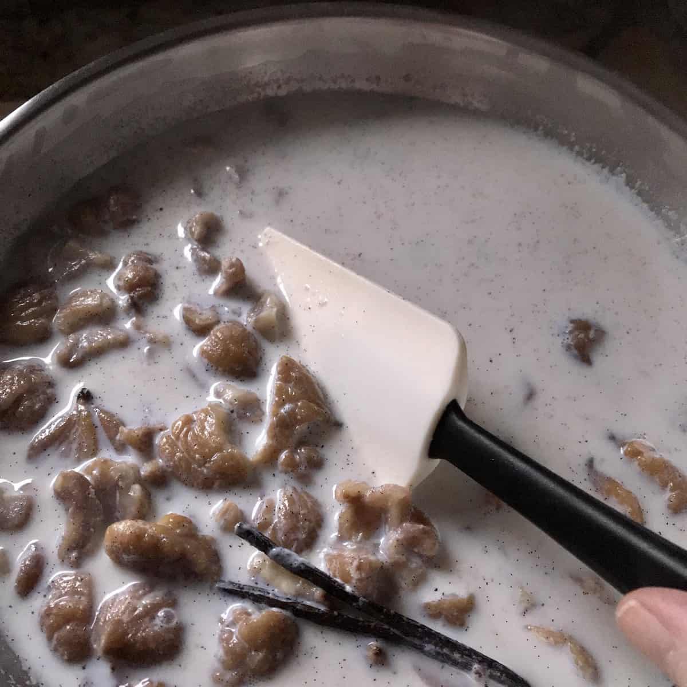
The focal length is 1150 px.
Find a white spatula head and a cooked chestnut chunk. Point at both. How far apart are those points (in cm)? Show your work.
White spatula head: pixel (371, 358), depth ≈ 28.9 cm
Cooked chestnut chunk: pixel (164, 547), depth ≈ 26.3 cm
Difference in the image plane ≈ 6.4 cm
Depth difference = 28.9 − 26.3 = 2.6 cm
Total distance = √(difference in the image plane² + depth difference²) = √(6.4² + 2.6²) = 6.9 cm
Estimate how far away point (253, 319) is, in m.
0.302
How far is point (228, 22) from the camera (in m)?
0.335
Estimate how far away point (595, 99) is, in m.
0.328
